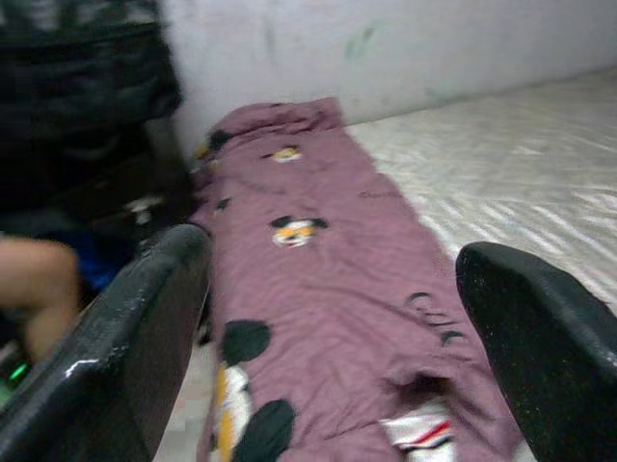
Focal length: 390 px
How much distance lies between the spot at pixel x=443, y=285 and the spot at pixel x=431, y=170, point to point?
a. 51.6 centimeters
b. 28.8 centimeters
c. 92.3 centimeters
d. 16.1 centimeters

a

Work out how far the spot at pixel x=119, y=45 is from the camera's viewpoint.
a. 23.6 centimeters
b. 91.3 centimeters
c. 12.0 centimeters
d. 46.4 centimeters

b

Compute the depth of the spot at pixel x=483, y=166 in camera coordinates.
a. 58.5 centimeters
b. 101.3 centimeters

b

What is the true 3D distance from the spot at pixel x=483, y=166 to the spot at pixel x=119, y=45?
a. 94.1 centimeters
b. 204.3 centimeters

a

